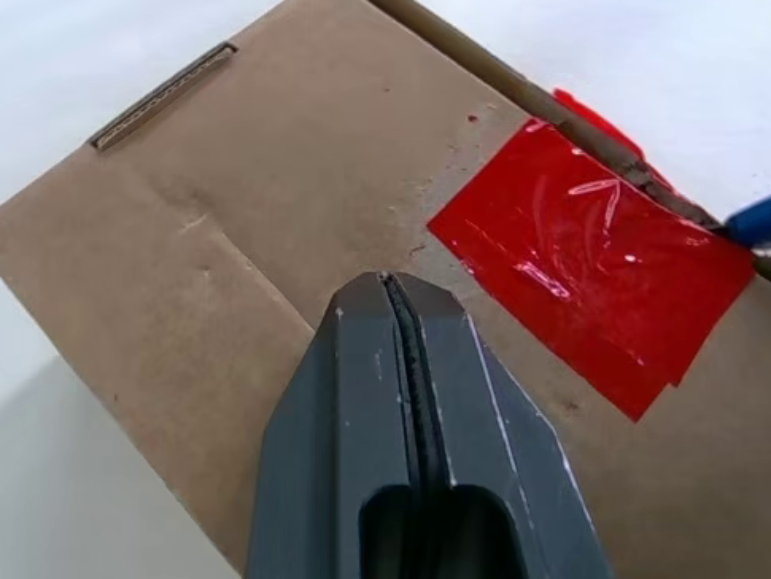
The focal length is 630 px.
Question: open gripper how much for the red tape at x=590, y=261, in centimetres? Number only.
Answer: 5

